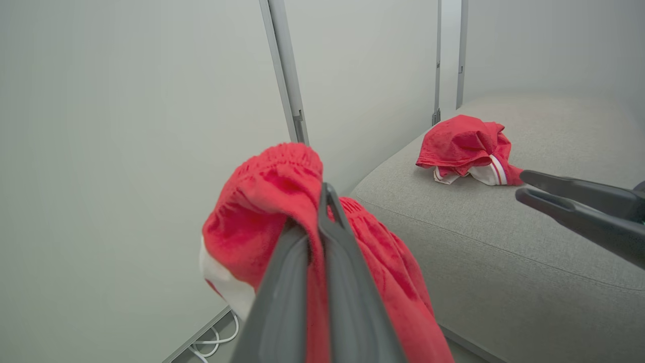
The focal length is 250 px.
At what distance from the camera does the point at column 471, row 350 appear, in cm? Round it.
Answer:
About 48 cm
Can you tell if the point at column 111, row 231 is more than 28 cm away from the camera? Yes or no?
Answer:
Yes
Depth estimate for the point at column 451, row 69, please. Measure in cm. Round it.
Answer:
About 134 cm
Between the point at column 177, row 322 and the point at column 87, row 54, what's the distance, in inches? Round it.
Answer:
About 23 in
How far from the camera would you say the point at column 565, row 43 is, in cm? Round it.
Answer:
About 92 cm
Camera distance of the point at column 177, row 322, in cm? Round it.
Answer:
About 57 cm
